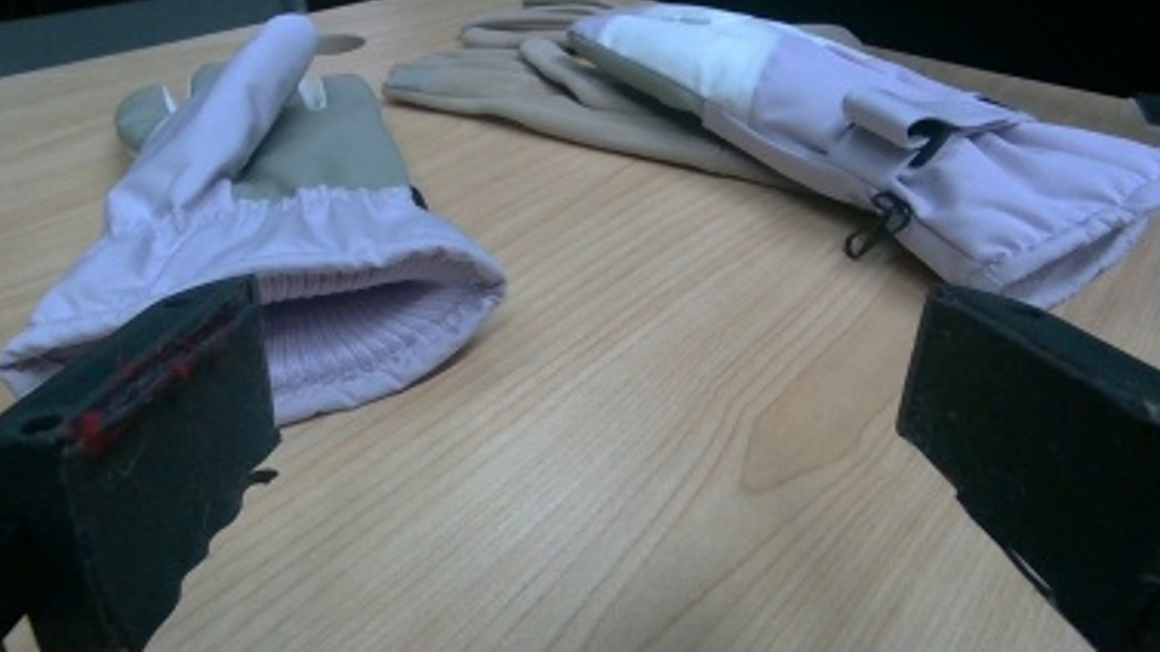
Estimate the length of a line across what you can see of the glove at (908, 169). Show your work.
Physical size ≈ 21.1 cm
Opposite edges: (594, 64), (1131, 244)
Size in pixels = √((1131 − 594)² + (244 − 64)²) = 566 px
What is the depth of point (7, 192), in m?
0.279
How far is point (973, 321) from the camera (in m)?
0.077
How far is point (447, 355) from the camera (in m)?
0.184
